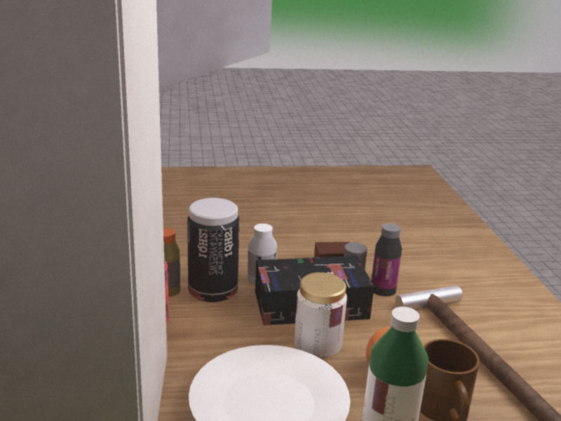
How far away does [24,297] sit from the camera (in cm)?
60.1

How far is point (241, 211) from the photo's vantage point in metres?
1.383

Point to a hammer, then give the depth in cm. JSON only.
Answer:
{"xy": [480, 346], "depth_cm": 95.2}

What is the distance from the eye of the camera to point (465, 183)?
328.3cm

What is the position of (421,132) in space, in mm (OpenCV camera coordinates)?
(855, -473, 4007)

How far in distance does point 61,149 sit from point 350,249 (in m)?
0.652

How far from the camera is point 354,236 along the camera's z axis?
4.280 ft

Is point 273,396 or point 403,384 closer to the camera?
point 403,384

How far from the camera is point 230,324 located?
1013mm

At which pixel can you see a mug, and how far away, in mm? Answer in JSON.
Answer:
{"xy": [447, 384], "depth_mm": 815}

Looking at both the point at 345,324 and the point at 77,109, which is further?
the point at 345,324

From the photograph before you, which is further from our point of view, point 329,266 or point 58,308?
point 329,266

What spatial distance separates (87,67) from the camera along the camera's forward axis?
1.696 feet

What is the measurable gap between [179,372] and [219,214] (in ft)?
0.803

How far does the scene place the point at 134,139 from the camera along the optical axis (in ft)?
1.913

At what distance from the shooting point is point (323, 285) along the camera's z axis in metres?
0.923

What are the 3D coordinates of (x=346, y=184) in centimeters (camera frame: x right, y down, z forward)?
(15.3, -6.0, 154.2)

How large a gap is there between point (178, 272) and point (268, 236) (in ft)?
0.518

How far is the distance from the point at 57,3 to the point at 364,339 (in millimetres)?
675
